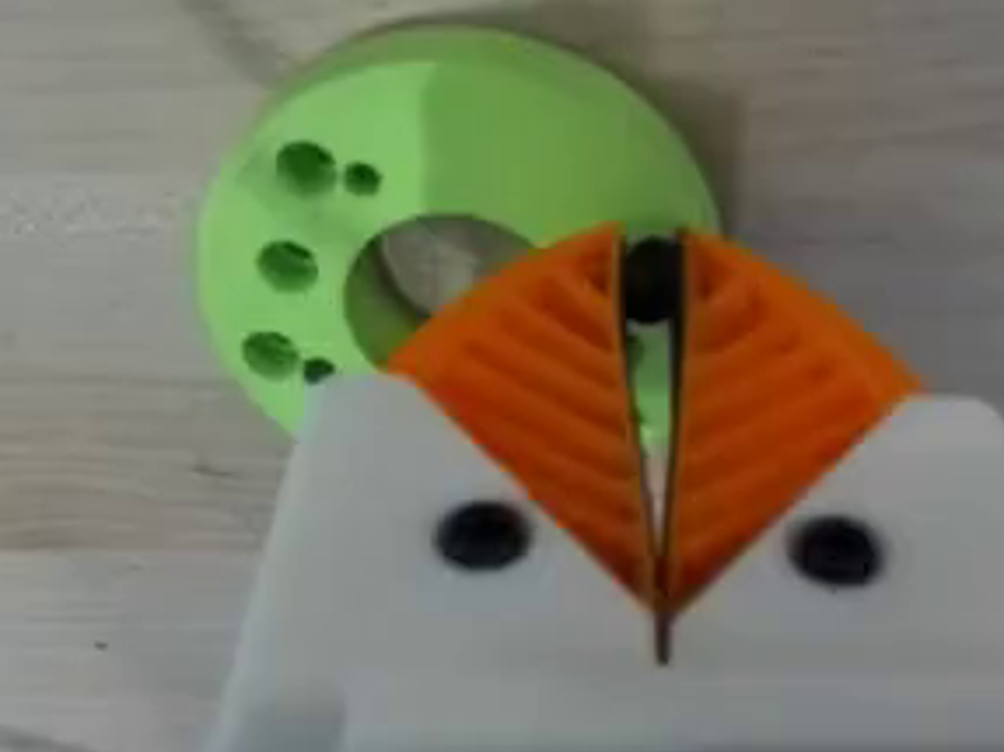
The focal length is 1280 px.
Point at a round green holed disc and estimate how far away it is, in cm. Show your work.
Position in the image: (446, 117)
Opposite edges: (201, 291), (629, 90)
Apparent size = sqrt((629 - 201)^2 + (291 - 90)^2) = 473 px
True size: about 8.0 cm
Depth = focal length * true size / apparent size = 1280 * 8.0 / 473 = 21.6 cm
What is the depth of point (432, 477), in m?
0.148
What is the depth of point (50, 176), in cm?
22.8
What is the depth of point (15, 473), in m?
0.263
